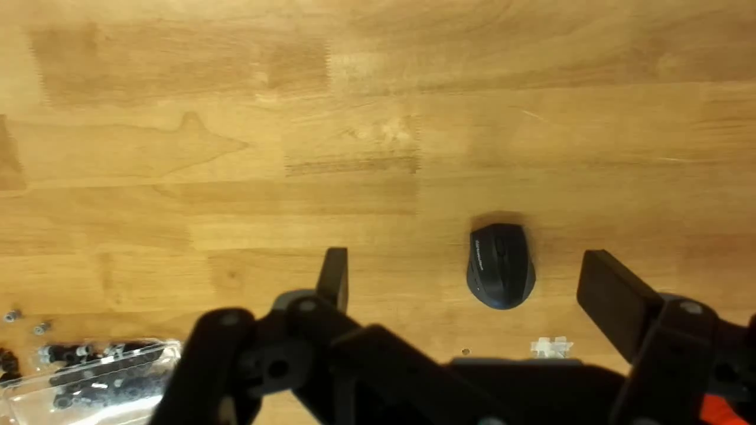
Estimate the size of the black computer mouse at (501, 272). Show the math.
True size ~ 9.2 cm
Opposite edges: (501, 224), (501, 309)
Apparent size = 309 - 224 = 85 px
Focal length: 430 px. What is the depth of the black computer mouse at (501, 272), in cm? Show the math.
Depth = focal length * true size / apparent size = 430 * 9.2 / 85 = 46.5 cm
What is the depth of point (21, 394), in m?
0.552
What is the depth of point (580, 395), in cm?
8.6
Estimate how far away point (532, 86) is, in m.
0.398
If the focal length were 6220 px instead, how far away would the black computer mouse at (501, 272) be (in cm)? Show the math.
Depth = focal length * true size / apparent size = 6220 * 9.2 / 85 = 673.2 cm
